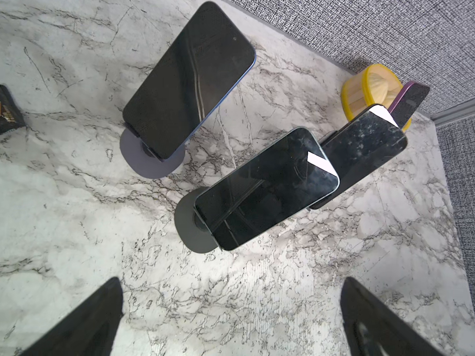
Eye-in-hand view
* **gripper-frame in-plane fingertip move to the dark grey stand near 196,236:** left by 43 millimetres; down by 131 millimetres
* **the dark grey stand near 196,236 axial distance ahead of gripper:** 163 millimetres
